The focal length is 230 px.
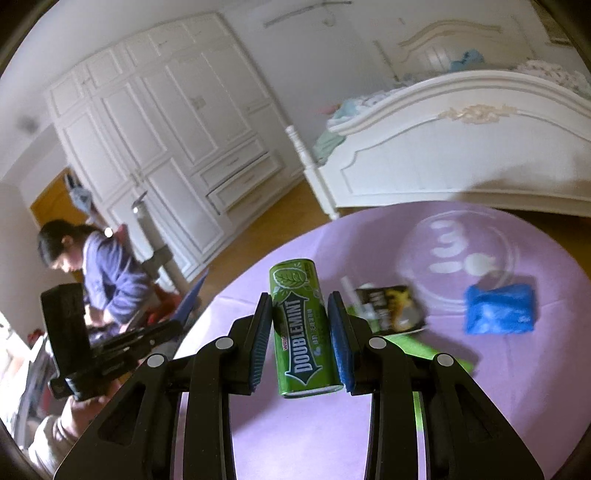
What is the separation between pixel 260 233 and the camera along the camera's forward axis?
6.675ft

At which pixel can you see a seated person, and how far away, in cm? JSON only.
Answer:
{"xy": [100, 273], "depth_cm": 59.5}

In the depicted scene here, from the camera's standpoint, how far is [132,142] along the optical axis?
146.6cm

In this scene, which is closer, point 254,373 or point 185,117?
point 254,373

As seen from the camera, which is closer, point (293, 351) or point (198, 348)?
point (293, 351)

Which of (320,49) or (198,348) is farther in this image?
(320,49)

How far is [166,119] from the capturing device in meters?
1.623

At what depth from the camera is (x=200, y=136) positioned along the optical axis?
1868mm

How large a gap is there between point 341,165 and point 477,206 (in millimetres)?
962

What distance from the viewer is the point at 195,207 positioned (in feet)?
6.365

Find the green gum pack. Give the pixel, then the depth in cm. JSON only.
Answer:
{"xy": [301, 329], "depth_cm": 11.0}

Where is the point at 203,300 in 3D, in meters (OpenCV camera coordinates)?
(-0.707, 0.412, 1.611)

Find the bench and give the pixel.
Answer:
[517,388]

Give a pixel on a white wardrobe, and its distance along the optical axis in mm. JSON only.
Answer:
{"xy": [166, 129], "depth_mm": 1652}

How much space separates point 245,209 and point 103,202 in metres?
1.409

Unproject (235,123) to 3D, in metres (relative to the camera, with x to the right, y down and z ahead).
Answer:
(-0.632, -1.270, 2.081)

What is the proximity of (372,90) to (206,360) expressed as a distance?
3.137m

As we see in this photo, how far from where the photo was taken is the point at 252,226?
2279 mm

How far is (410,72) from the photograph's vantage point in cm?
187.5

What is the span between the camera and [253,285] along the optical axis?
374mm

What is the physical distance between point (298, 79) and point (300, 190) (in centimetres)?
144.1

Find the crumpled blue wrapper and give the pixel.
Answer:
(501, 309)
